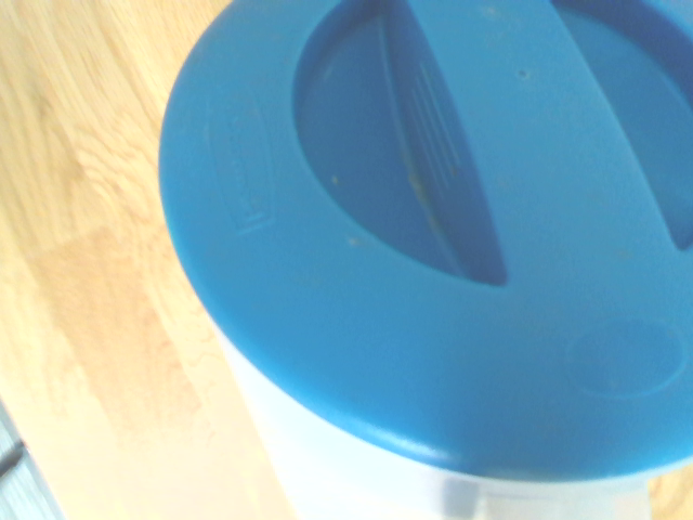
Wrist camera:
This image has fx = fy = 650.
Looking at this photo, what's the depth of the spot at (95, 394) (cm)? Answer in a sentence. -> The z-distance from the camera to the spot at (95, 394) is 37.6 cm.
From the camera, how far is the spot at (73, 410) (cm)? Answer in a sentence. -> Measured from the camera, the spot at (73, 410) is 37.6 cm away.
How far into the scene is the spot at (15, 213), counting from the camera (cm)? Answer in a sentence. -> The camera is separated from the spot at (15, 213) by 37.0 cm.
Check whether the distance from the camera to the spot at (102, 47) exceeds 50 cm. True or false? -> false
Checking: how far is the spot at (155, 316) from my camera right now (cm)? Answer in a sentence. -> The camera is separated from the spot at (155, 316) by 37.5 cm.
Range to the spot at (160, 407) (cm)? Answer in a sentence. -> Relative to the camera, the spot at (160, 407) sits at a depth of 37.7 cm.
